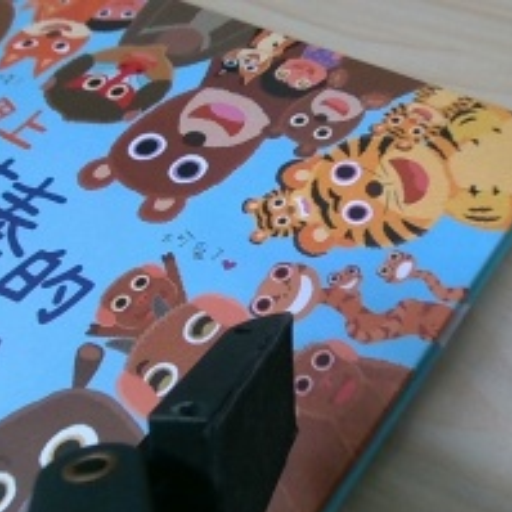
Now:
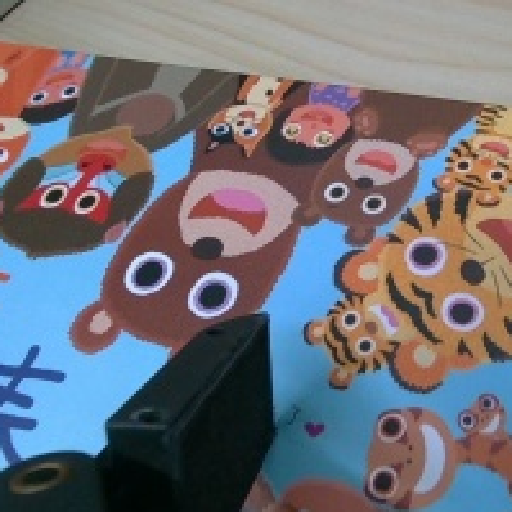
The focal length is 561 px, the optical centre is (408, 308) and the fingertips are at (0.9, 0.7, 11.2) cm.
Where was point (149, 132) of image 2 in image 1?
[178, 53]
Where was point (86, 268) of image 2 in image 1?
[102, 135]
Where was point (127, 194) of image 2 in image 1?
[148, 92]
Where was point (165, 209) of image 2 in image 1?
[173, 107]
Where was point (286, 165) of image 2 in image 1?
[270, 96]
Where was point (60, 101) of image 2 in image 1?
[119, 19]
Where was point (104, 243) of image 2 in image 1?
[121, 121]
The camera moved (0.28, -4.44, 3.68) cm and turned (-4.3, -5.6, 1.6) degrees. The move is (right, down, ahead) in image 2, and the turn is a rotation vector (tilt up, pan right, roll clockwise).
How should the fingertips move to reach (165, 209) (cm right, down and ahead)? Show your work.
In image 1: (173, 107)
Lens distortion: small
With the camera's turn undone = (173, 107) rotated by (4.3, 5.6, -1.6) degrees = (223, 72)
Parallax in y = 72 − 209 = -137 px
Pixels from centre = 72 − 308 = -236 px
Depth = (focal length × move down − pixels from centre × move ahead) ÷ parallax = (561 × (-4.44) − (-236) × 3.68) ÷ (-137) = (-2490.84 − (-868.48)) ÷ (-137) = -1622.36 ÷ (-137) = 11.8 cm
Right of the camera = (x − centre x) × depth ÷ focal length = (165 − 408) × 11.8 ÷ 561 = -5.1 cm
Down from the camera = (y − centre y) × depth ÷ focal length = (209 − 308) × 11.8 ÷ 561 = -2.1 cm
Offset = (right, down, depth) − fingertips = (-5.1, -2.1, 11.8) − (0.9, 0.7, 11.2) = (-6.0, -2.8, 0.6) cm
Is that point where the fingertips would close? no
